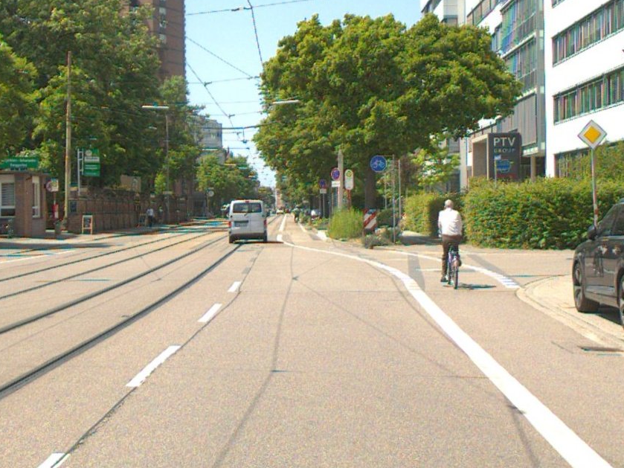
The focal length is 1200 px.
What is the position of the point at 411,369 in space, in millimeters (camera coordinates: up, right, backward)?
(-1261, 972, -11781)

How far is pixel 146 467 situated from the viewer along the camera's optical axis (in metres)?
7.12

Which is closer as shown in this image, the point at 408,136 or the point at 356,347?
the point at 356,347

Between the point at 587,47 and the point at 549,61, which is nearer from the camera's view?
the point at 587,47

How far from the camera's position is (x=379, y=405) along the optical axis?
9.77 m

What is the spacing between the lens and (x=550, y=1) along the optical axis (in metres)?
67.5

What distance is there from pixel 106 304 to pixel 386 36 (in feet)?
104

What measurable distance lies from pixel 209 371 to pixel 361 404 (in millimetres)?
2024

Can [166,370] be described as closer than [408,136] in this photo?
Yes

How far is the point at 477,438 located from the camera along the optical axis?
8.40 meters

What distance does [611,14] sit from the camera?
183 ft

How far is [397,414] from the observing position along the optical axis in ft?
30.4

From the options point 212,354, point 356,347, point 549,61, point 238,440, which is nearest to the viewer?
point 238,440

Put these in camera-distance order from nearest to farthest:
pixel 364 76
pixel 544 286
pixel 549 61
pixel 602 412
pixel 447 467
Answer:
pixel 447 467 < pixel 602 412 < pixel 544 286 < pixel 364 76 < pixel 549 61

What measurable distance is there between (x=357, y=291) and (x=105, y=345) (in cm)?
937

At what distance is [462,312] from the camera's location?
18.3 m

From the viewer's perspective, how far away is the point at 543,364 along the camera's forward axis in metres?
12.4

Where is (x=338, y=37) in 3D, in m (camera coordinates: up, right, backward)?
(8.34, 1.21, -53.40)

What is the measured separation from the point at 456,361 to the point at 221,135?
6457 centimetres

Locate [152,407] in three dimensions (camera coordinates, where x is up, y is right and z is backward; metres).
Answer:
(-1.29, -1.25, -9.38)

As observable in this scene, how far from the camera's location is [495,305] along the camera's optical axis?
19677 millimetres

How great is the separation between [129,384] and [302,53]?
3951cm

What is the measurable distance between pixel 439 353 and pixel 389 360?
3.17 ft
